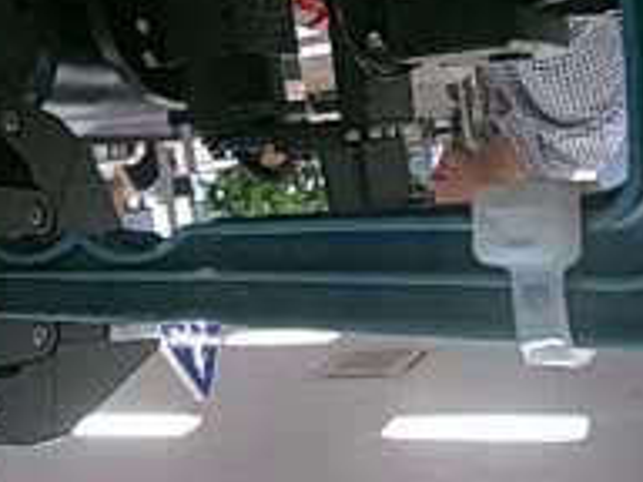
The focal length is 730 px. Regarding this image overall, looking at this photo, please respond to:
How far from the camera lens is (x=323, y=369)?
4673mm

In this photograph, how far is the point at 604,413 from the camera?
355.8cm

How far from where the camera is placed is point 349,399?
4.289 meters

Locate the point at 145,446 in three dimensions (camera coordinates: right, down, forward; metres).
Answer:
(-0.995, 1.200, 4.346)

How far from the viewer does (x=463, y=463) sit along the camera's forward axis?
349.1 centimetres

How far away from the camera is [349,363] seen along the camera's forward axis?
4658 millimetres

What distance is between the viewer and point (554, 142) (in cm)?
103.5

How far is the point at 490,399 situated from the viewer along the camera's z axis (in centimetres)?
393.4

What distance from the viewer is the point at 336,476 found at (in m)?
3.669

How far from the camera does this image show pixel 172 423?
4421 millimetres
